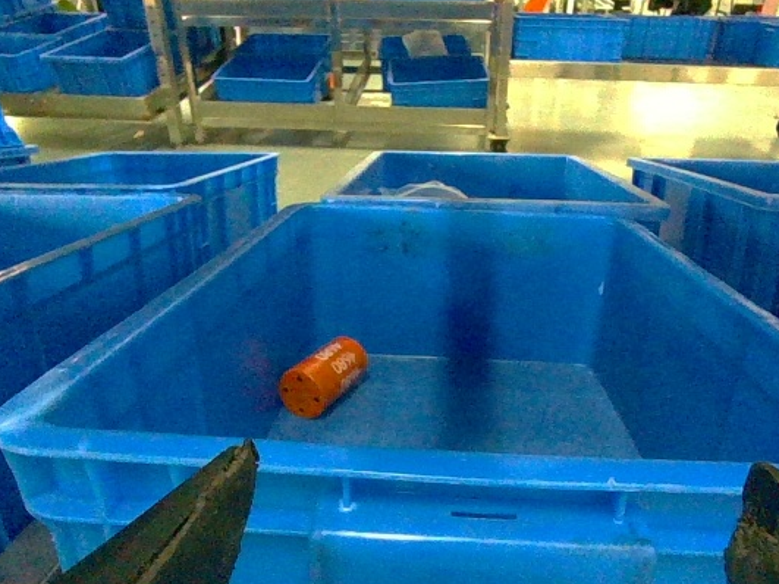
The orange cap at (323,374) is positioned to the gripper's left.
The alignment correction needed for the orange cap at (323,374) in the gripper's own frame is 100 millimetres left and 212 millimetres down.
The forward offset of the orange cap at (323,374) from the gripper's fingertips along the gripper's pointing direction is 334 millimetres.
